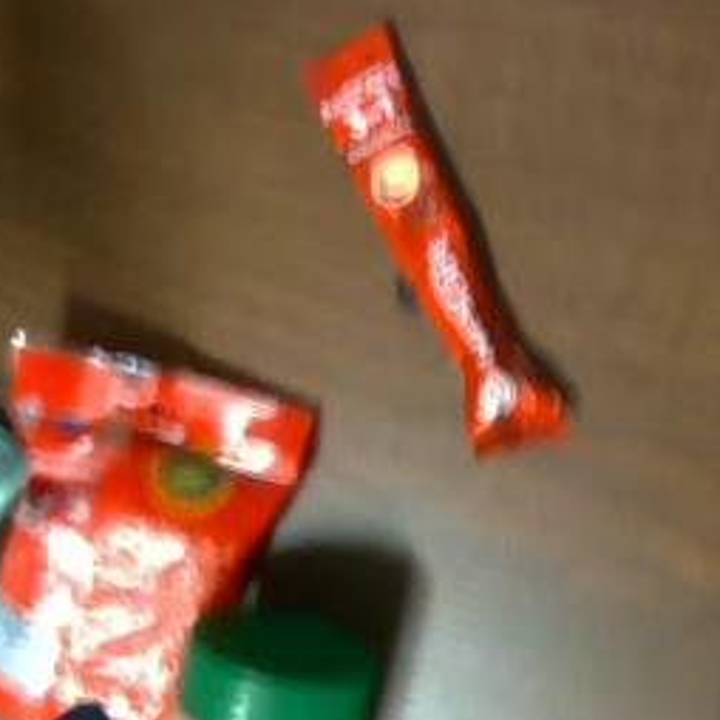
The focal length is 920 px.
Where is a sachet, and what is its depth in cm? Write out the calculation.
Position in the image: (435, 236)
Edge pixels: (341, 51), (528, 442)
Span in pixels = √((528 − 341)² + (442 − 51)²) = 433 px
Real span ≈ 15.3 cm
Distance = focal length × real span / span in pixels = 920 × 15.3 / 433 = 32.5 cm
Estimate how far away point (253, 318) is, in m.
0.345
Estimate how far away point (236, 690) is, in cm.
29.2
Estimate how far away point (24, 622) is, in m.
0.345
